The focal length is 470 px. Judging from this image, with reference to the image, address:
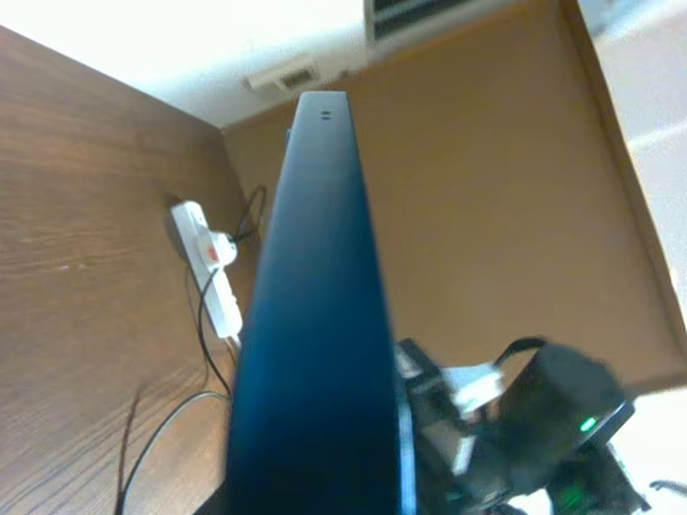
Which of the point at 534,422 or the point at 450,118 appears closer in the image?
the point at 534,422

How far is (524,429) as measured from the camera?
31.7 centimetres

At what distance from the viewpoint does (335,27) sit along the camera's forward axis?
75.7 centimetres

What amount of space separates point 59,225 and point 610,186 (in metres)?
0.98

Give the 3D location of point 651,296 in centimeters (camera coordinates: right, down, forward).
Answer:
(63.1, 8.1, 97.0)

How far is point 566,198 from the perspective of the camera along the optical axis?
978mm

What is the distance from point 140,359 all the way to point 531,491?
1.247 feet

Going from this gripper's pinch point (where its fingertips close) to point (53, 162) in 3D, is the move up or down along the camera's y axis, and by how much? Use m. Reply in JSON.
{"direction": "up", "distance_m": 0.129}

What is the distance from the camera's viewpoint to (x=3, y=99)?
0.41 m

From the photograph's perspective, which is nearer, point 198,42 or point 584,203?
point 198,42

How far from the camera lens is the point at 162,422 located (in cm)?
47.7

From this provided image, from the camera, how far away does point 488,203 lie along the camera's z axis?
39.33 inches

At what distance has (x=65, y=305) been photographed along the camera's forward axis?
0.40 meters

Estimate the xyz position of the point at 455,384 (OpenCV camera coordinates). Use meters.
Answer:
(0.066, 0.075, 0.276)

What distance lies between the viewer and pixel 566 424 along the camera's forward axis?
296 millimetres

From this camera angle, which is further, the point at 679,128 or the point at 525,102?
the point at 679,128

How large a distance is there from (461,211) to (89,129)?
73.0 cm

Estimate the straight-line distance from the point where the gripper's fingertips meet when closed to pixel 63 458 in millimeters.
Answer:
344

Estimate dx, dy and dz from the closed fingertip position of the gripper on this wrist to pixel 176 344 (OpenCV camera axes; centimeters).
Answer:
(-20.0, 7.2, 46.4)

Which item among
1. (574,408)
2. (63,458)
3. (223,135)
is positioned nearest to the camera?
(574,408)

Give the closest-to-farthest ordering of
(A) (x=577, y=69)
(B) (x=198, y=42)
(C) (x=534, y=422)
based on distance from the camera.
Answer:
(C) (x=534, y=422), (B) (x=198, y=42), (A) (x=577, y=69)

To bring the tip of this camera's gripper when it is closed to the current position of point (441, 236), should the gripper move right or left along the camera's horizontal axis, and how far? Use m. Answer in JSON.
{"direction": "right", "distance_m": 0.216}

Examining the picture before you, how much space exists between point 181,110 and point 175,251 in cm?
34.2

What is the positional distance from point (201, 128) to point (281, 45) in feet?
0.91

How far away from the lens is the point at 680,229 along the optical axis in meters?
2.51

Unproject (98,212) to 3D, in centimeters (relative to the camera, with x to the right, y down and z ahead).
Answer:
(-26.8, -4.9, 49.4)

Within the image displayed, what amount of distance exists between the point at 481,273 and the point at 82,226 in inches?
31.10
